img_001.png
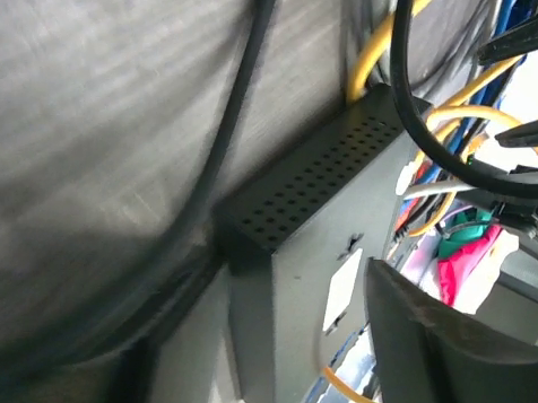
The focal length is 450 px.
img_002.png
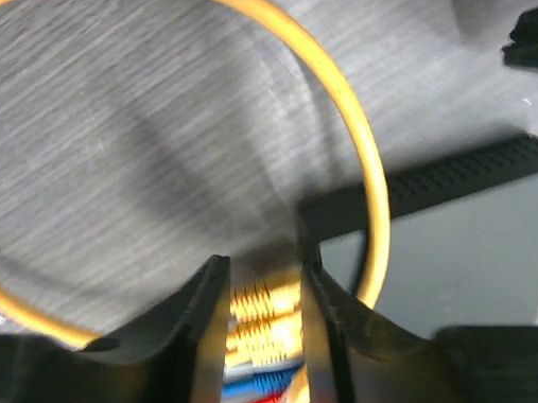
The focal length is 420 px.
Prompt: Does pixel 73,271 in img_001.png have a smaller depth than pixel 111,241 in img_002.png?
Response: Yes

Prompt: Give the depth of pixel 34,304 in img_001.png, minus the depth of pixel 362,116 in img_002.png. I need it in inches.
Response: -1.1 inches

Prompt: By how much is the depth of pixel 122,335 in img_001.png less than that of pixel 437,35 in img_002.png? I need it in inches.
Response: 2.2 inches

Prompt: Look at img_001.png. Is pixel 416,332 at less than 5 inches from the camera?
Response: Yes

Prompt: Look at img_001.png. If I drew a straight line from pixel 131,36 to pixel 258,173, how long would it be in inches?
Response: 2.8 inches

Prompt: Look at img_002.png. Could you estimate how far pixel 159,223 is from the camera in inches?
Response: 6.0 inches

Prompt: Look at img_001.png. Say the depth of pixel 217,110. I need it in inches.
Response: 4.7 inches

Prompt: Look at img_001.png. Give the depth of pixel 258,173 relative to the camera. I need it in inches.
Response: 6.0 inches

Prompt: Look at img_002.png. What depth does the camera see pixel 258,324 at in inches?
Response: 6.6 inches

